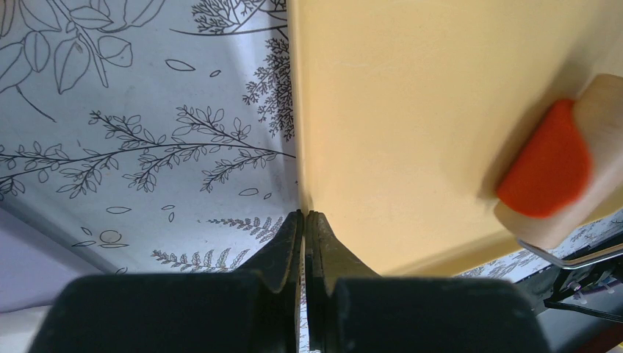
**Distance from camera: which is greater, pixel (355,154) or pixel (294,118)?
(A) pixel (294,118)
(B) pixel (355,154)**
B

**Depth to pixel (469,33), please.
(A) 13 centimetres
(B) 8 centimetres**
A

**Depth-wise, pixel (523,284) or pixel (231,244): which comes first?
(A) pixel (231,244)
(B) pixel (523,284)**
A

